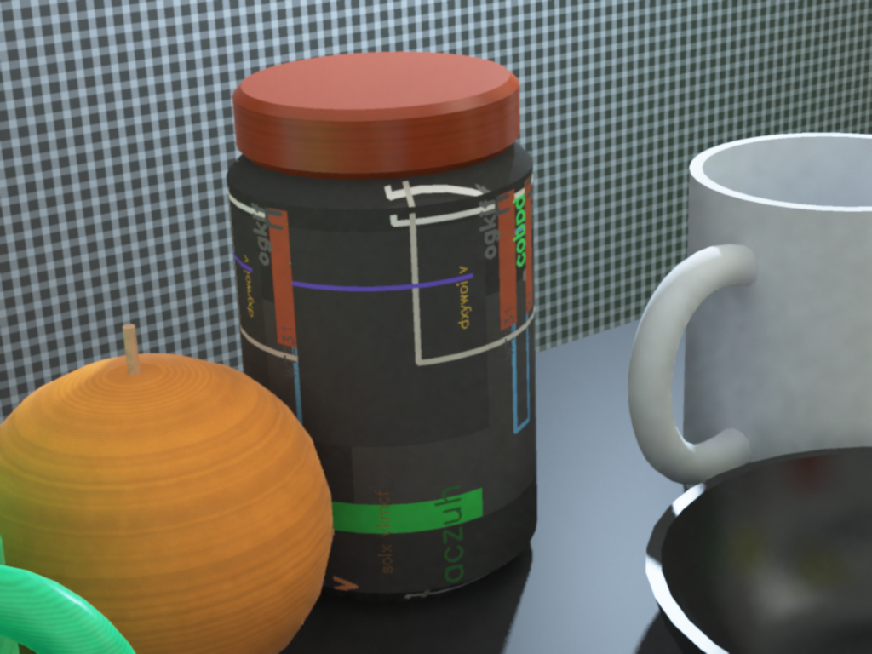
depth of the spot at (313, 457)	0.320 m.
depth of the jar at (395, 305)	0.327 m.
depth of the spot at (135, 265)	0.745 m.
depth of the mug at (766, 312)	0.365 m.
